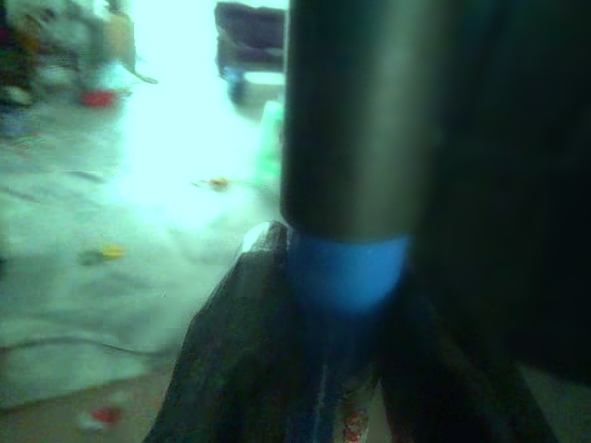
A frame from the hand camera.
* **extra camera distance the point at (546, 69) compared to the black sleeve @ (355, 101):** 82.9 centimetres
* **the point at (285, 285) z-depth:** 7.0 centimetres
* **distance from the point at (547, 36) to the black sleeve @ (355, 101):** 105.4 centimetres
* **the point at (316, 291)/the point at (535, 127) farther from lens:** The point at (535, 127)
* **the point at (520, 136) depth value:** 93.7 centimetres
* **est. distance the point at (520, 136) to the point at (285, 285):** 104.2 centimetres
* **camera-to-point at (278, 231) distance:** 8.0 centimetres
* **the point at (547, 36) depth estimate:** 86.7 centimetres
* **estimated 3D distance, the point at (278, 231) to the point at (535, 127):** 103.9 centimetres
